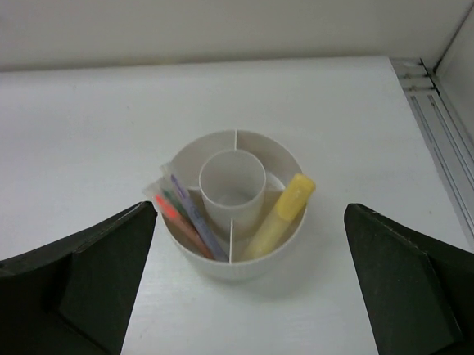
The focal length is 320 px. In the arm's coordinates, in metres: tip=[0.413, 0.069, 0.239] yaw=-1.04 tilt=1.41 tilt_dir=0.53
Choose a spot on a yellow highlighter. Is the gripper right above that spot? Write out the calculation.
Yellow highlighter: pixel (300, 188)
Going straight down, the gripper lands at: (247, 298)
Gap right in the picture ≈ 0.049 m
Gap up in the picture ≈ 0.077 m
Picture right, in the arm's axes = (cos(yaw), sin(yaw)) = (cos(-1.04), sin(-1.04)) = (0.506, -0.862)
Picture up, in the arm's axes = (-sin(yaw), cos(yaw)) = (0.862, 0.506)
Move = gap right * picture right + gap up * picture up = 0.049 * (0.506, -0.862) + 0.077 * (0.862, 0.506) = (0.091, -0.003) m
Goal = tip + move = (0.413, 0.069) + (0.091, -0.003) = (0.504, 0.066) m
Distance to move = sqrt(0.091^2 + (-0.003)^2) = 0.091 m
Lined up (within 0.02 m)? 0.091 >= 0.02, so no
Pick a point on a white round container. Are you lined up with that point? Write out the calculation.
White round container: pixel (280, 165)
Going straight down, the gripper lands at: (247, 298)
Gap right in the picture ≈ 0.037 m
Gap up in the picture ≈ 0.132 m
Picture right, in the arm's axes = (cos(yaw), sin(yaw)) = (cos(-1.04), sin(-1.04)) = (0.506, -0.862)
Picture up, in the arm's axes = (-sin(yaw), cos(yaw)) = (0.862, 0.506)
Move = gap right * picture right + gap up * picture up = 0.037 * (0.506, -0.862) + 0.132 * (0.862, 0.506) = (0.133, 0.035) m
Goal = tip + move = (0.413, 0.069) + (0.133, 0.035) = (0.546, 0.104) m
Distance to move = sqrt(0.133^2 + 0.035^2) = 0.138 m
Lined up (within 0.02 m)? 0.138 >= 0.02, so no
